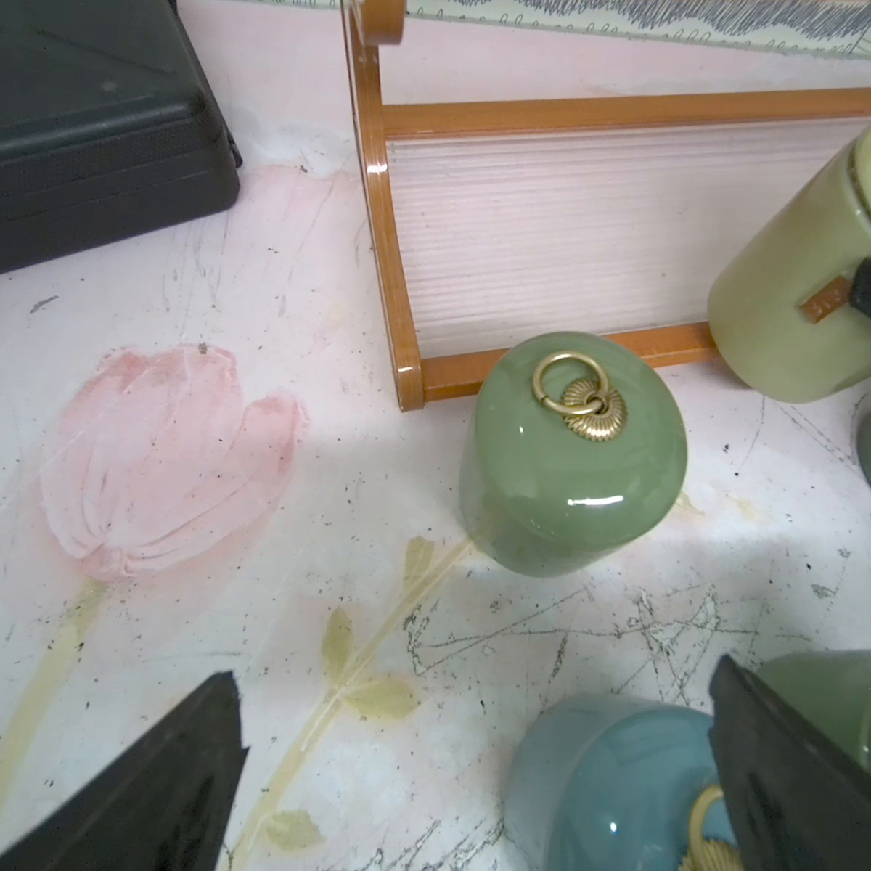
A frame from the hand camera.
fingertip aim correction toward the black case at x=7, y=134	left 200 mm, up 97 mm
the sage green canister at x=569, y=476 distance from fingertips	72 mm
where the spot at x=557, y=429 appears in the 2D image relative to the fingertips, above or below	above
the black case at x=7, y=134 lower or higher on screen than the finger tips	higher
